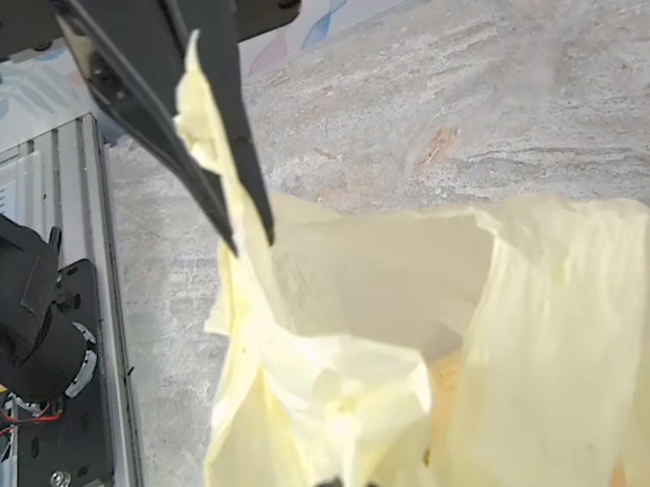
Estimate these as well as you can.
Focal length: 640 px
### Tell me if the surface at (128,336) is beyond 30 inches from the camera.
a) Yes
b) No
b

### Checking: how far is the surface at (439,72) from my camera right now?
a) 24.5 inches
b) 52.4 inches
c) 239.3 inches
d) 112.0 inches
a

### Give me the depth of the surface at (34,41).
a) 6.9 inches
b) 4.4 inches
a

